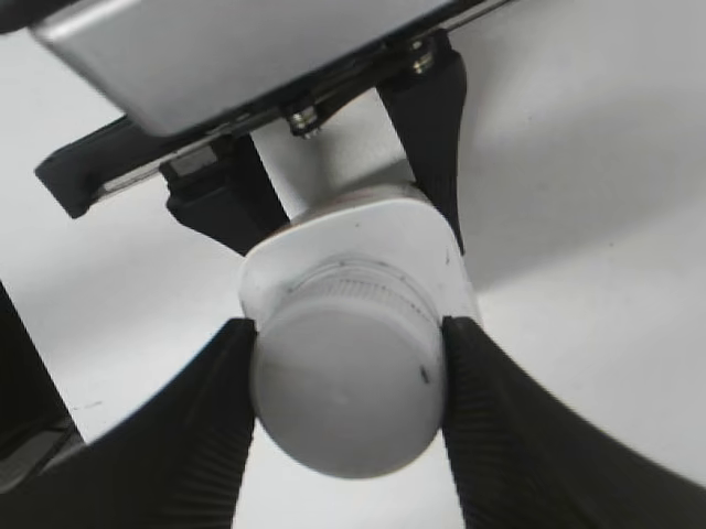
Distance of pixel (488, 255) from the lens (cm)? 21.7 cm, roughly.
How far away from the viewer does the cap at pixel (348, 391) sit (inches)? I'd say 3.6 in.
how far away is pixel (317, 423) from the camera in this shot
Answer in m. 0.094 m from the camera.
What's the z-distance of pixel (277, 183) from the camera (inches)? Somewhere near 8.9 in.
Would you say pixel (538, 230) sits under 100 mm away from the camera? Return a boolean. false
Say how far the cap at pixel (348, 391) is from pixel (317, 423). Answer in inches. I get 0.3 in.
